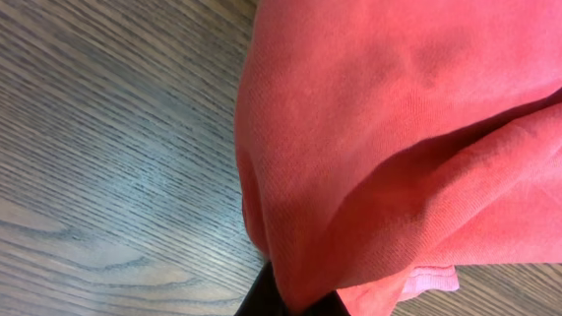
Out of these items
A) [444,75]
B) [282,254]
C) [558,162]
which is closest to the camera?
[282,254]

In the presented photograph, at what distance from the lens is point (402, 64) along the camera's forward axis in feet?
0.42

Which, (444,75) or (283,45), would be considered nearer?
(283,45)

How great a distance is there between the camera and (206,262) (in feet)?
0.59

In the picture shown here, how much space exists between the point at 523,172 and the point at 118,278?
219mm

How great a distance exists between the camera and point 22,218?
0.16m

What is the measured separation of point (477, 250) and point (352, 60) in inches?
5.08

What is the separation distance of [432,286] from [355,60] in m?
0.15

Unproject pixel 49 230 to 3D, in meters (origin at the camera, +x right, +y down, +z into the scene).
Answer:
(-0.117, 0.037, 0.166)

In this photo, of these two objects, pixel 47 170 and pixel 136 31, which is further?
pixel 47 170

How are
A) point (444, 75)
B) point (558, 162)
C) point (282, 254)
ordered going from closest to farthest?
point (282, 254) → point (444, 75) → point (558, 162)

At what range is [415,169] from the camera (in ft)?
0.46

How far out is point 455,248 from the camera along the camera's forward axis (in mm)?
166

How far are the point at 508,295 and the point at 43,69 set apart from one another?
0.950ft

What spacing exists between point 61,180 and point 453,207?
0.18 m

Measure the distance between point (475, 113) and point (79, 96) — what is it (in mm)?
177

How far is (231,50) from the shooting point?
0.441 ft

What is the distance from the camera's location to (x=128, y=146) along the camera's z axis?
14.9 centimetres

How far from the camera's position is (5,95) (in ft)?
0.45

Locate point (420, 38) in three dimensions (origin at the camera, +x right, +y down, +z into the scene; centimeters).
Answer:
(5.7, -4.9, 12.8)

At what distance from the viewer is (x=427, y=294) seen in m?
0.20

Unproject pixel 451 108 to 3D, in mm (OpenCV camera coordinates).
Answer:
(77, -22, 141)

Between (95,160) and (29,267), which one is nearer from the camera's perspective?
(95,160)
